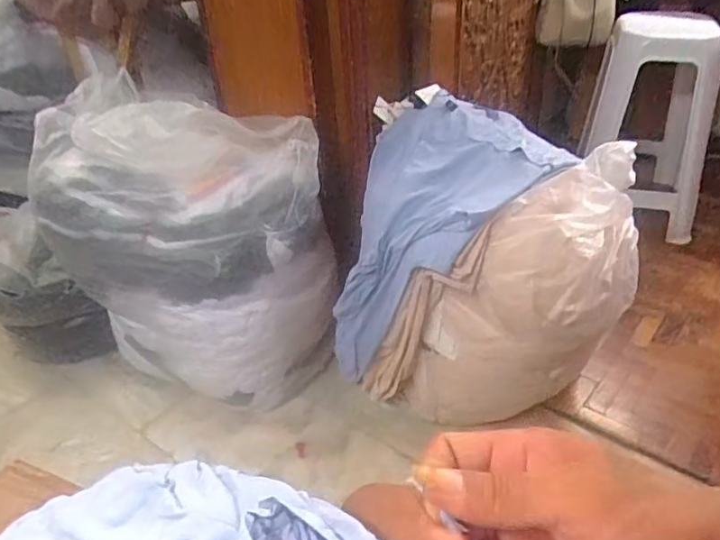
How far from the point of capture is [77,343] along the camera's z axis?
1446 mm

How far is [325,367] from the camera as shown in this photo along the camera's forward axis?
1359 mm

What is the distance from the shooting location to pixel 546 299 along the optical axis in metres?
0.975

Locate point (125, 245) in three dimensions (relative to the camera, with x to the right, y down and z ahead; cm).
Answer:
(-45.3, -4.7, 112.3)

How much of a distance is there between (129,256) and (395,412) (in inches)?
25.54

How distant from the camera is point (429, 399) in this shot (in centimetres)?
115.6

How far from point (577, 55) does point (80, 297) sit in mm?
1676

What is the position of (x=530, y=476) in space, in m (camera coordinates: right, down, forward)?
(0.071, 0.085, 0.233)

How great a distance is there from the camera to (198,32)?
1366 mm

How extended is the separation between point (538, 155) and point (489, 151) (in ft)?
0.304

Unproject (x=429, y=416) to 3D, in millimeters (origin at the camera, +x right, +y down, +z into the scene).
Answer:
(147, 308, 1190)

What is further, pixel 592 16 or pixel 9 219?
pixel 592 16

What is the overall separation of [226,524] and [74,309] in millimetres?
1095

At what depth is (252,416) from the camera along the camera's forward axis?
4.157 ft

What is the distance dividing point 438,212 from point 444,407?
400mm

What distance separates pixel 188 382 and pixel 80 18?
770 mm

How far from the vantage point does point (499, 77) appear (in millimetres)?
1695

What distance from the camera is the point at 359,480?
3.863ft

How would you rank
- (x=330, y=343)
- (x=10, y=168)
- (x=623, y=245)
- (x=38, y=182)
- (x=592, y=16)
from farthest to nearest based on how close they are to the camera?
1. (x=592, y=16)
2. (x=10, y=168)
3. (x=330, y=343)
4. (x=38, y=182)
5. (x=623, y=245)

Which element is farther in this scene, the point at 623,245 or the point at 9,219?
the point at 9,219

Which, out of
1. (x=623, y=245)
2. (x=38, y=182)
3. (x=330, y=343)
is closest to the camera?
(x=623, y=245)

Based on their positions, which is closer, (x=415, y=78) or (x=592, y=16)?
(x=415, y=78)

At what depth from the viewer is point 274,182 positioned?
110.2 cm
